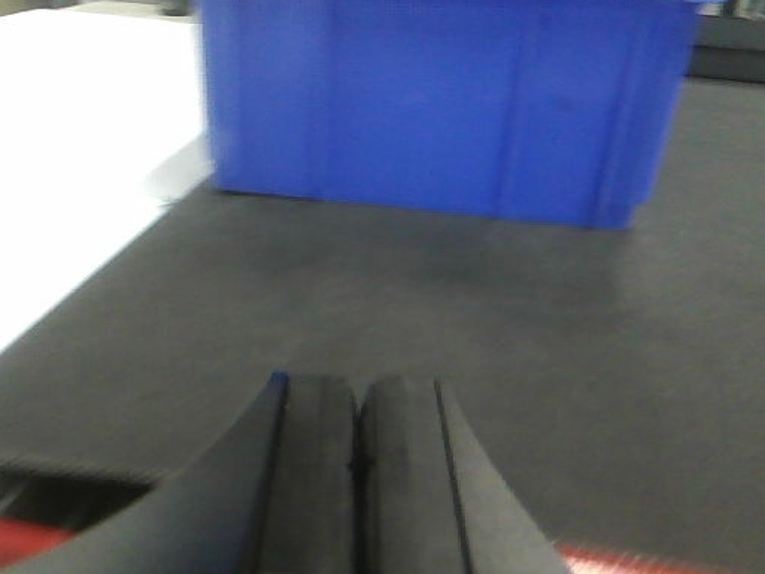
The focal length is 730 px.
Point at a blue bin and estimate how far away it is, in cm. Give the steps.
Location: (468, 78)
Opposite edges: (206, 85), (677, 85)
Span in pixels = 677 − 206 = 471 px
Real span ≈ 31.5 cm
Depth = focal length × real span ÷ span in pixels = 730 × 31.5 ÷ 471 = 48.8 cm
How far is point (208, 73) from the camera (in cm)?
51.5
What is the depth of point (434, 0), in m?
0.464
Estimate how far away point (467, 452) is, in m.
0.099
